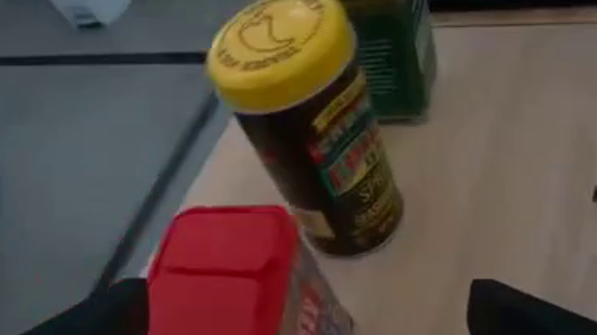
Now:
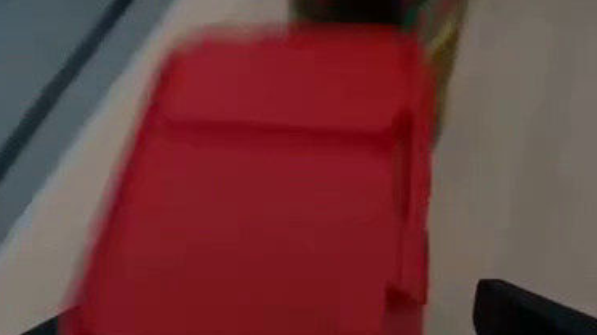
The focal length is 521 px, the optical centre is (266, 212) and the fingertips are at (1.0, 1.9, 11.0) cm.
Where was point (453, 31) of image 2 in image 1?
[378, 156]
